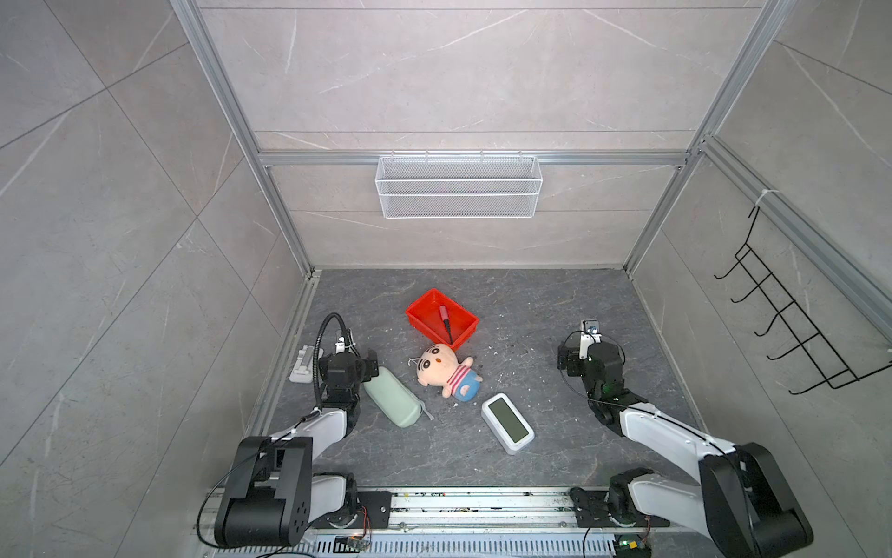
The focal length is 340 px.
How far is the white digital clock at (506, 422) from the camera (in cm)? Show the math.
Edge pixels: (487, 395), (525, 448)
Actual span: about 15.1 cm
Apparent span = sqrt((525 - 487)^2 + (448 - 395)^2) = 65 px
Depth = focal length * actual span / apparent span = 340 * 15.1 / 65 = 79.0 cm
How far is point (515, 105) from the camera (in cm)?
85.4
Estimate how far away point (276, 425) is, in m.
0.875
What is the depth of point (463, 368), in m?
0.905
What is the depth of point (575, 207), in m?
1.083
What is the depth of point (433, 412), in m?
0.893
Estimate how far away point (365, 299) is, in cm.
115.7
